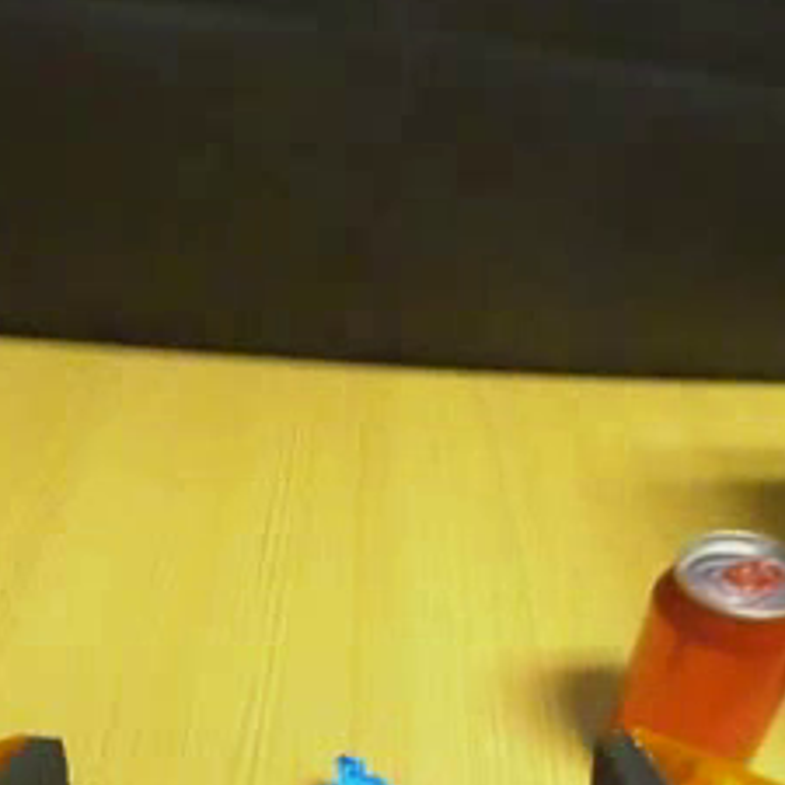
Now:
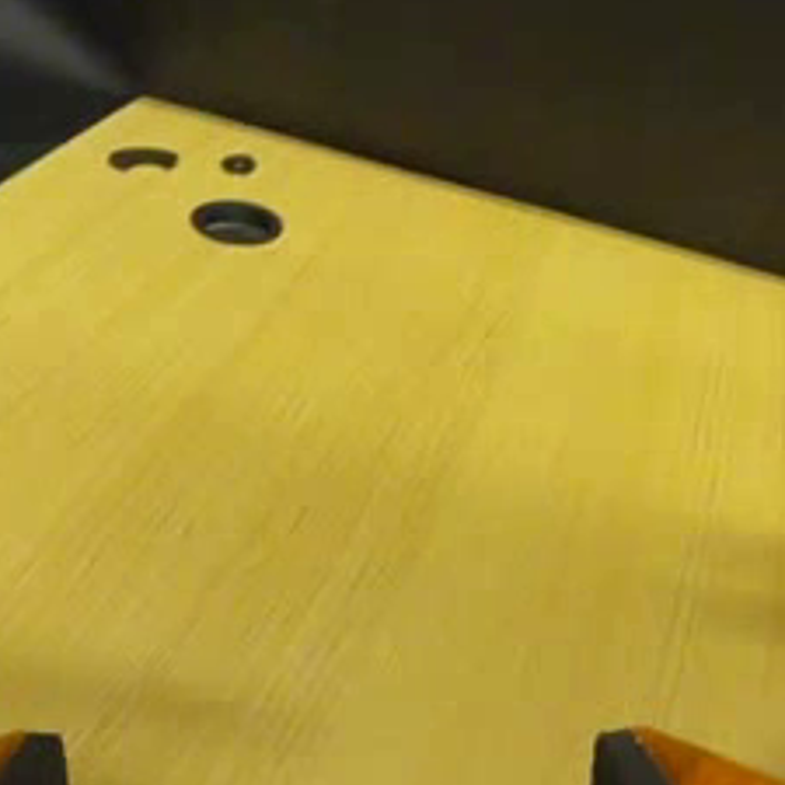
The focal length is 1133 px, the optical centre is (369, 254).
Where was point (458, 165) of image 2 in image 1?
[3, 314]
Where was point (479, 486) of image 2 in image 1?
[37, 631]
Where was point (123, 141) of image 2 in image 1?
out of view
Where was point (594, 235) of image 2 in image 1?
[149, 357]
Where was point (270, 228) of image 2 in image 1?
out of view
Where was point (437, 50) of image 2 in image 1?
out of view
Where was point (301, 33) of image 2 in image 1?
out of view
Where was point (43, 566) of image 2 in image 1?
out of view
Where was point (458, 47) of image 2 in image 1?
out of view
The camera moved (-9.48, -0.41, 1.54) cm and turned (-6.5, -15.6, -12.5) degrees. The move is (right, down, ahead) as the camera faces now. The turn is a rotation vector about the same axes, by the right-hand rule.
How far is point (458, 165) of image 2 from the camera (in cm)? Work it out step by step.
In image 1: (3, 314)
Lens distortion: too large to triangulate
Depth by eye: about 74.6 cm
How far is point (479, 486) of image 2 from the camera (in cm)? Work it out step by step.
In image 1: (37, 631)
Lens distortion: too large to triangulate
Depth by eye: about 48.5 cm
